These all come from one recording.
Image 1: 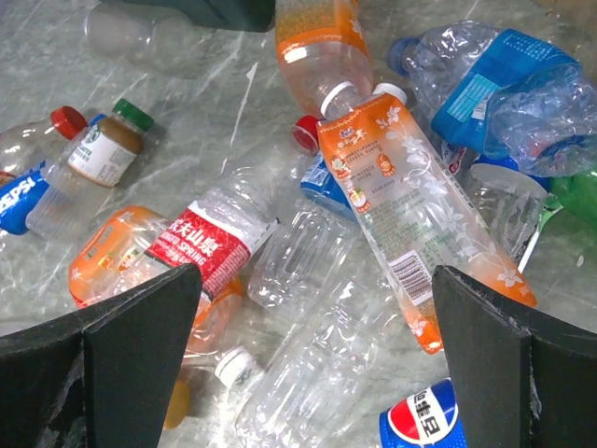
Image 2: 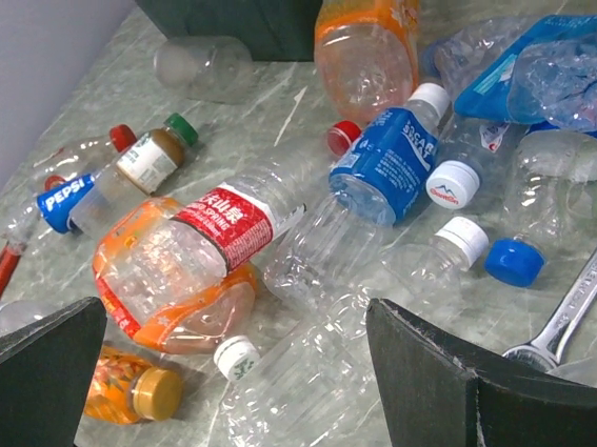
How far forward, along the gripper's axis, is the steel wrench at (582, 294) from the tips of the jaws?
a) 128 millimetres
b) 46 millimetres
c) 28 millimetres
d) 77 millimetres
d
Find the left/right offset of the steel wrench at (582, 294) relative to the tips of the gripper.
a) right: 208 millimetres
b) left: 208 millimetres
a
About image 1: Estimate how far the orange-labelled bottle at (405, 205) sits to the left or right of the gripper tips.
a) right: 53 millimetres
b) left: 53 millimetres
a
